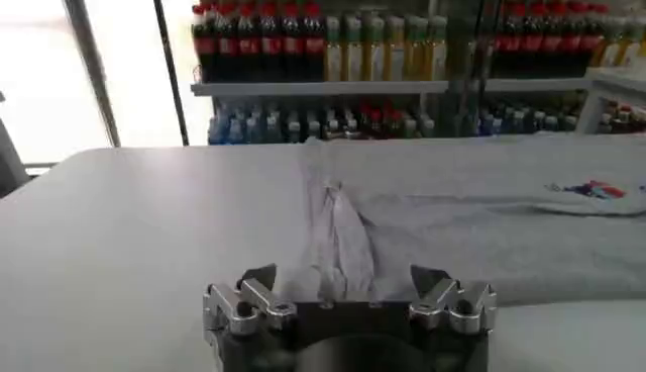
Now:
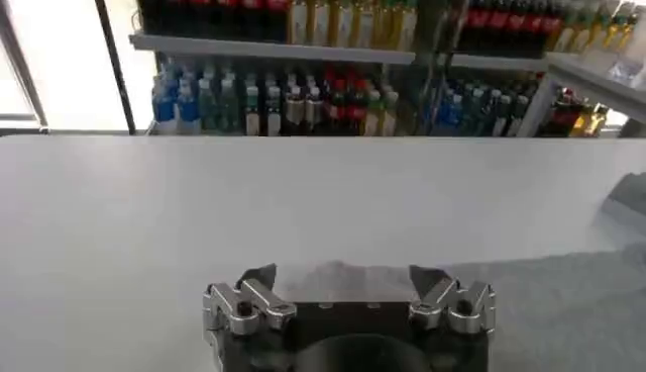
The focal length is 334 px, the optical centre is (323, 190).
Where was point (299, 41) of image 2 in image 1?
[336, 79]
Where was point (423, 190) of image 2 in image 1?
[427, 180]
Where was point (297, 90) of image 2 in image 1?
[335, 123]
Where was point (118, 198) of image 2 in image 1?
[163, 187]
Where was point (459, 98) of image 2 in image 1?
[499, 122]
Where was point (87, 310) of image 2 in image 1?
[130, 255]
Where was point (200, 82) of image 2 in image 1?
[248, 121]
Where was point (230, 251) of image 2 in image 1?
[245, 221]
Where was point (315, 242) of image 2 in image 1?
[318, 216]
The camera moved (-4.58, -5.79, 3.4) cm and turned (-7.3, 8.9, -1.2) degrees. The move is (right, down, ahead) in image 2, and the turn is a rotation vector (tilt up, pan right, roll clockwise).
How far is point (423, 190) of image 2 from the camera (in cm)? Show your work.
In image 1: (427, 180)
Lens distortion: small
With the camera's turn undone = (427, 180) rotated by (7.3, -8.9, 1.2) degrees = (374, 140)
Parallax in y = 140 - 190 = -50 px
Pixels from centre = 140 - 190 = -50 px
Depth = (focal length * move down - pixels from centre * move ahead) / parallax = (334 * (-5.79) - (-50) * 3.4) / (-50) = (-1933.86 - (-170)) / (-50) = -1763.86 / (-50) = 35.3 cm
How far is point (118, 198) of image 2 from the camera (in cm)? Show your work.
In image 1: (163, 187)
Lens distortion: small
With the camera's turn undone = (163, 187) rotated by (7.3, -8.9, 1.2) degrees = (92, 137)
Parallax in y = 137 - 198 = -61 px
Pixels from centre = 137 - 190 = -53 px
Depth = (focal length * move down - pixels from centre * move ahead) / parallax = (334 * (-5.79) - (-53) * 3.4) / (-61) = (-1933.86 - (-180.2)) / (-61) = -1753.66 / (-61) = 28.7 cm
